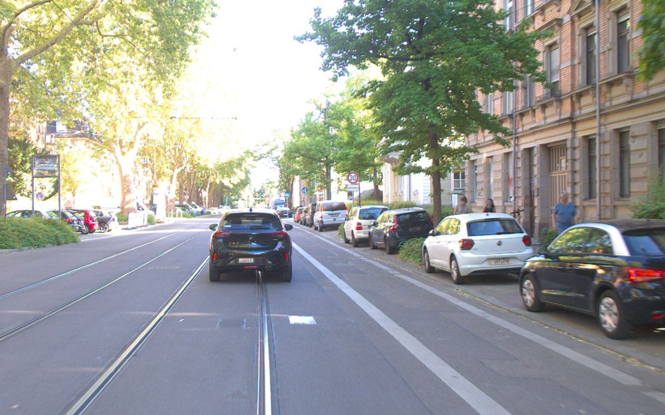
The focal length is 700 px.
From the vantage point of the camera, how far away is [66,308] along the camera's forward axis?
1058 centimetres

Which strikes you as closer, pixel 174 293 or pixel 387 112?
pixel 174 293

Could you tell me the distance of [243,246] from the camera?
13.3 meters

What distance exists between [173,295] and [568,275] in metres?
6.43

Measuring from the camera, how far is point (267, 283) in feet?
44.7

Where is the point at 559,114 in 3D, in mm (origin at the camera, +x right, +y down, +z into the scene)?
(8126, -3173, 25226)

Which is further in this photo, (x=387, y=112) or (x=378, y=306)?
(x=387, y=112)

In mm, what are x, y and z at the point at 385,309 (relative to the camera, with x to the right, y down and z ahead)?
(819, 1513, 10852)

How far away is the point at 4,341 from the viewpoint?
7927 mm

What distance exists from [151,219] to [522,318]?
2107 inches

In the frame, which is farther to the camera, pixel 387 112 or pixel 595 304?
pixel 387 112

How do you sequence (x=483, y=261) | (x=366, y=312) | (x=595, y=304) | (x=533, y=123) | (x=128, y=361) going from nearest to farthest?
(x=128, y=361) < (x=595, y=304) < (x=366, y=312) < (x=483, y=261) < (x=533, y=123)

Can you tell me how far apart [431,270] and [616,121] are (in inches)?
329

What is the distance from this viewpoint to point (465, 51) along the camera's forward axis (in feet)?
58.4

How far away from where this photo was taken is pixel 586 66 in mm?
23496

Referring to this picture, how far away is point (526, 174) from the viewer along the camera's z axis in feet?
94.9

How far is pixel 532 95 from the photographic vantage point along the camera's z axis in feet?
93.3

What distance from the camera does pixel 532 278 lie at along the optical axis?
1152 centimetres

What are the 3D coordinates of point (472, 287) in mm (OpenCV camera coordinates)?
(2878, 1566, 14471)

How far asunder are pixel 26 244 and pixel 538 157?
19588mm

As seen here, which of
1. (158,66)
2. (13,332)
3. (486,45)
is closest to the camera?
(13,332)

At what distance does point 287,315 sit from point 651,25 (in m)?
5.91

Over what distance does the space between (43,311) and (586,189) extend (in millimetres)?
18595
